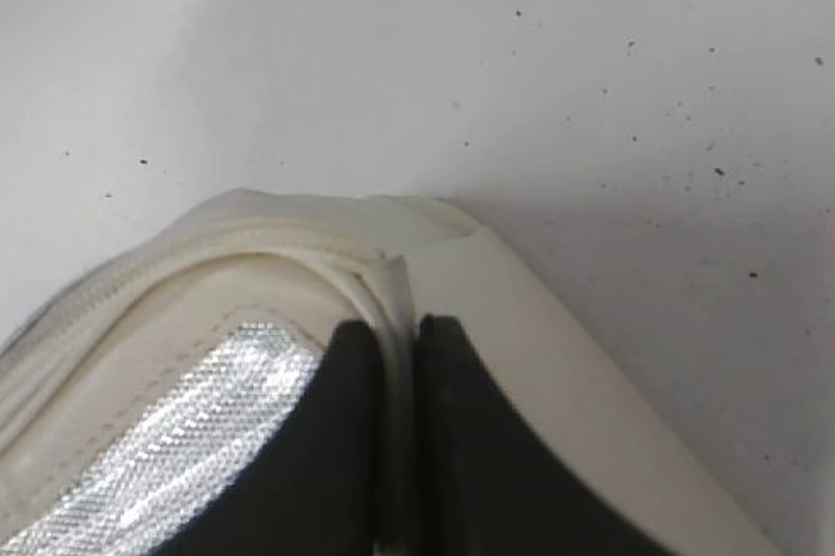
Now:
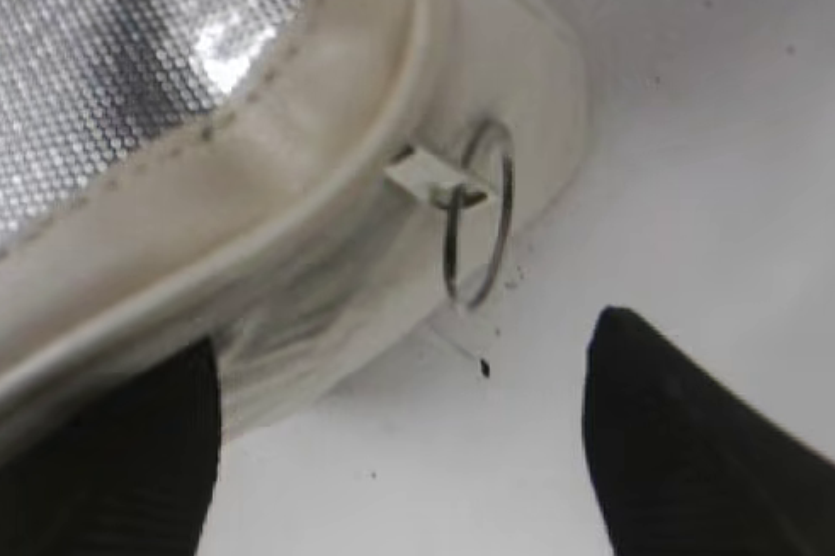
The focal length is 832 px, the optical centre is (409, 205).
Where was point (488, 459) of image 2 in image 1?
out of view
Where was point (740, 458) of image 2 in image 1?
on the gripper
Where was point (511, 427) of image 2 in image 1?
out of view
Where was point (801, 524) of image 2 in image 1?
on the gripper
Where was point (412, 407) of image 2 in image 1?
out of view
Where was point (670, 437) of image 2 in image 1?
on the gripper
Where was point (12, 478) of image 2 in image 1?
on the gripper
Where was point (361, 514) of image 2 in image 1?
out of view
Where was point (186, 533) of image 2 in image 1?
on the gripper
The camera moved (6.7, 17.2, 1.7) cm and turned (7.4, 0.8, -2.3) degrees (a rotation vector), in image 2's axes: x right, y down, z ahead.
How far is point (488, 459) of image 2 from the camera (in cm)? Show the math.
Match in image 1: out of view, so can't triangulate
Depth by eye ≈ 18.7 cm
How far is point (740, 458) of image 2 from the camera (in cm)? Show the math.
Match in image 1: it moves with the camera, so can't triangulate
Depth by eye ≈ 8.1 cm
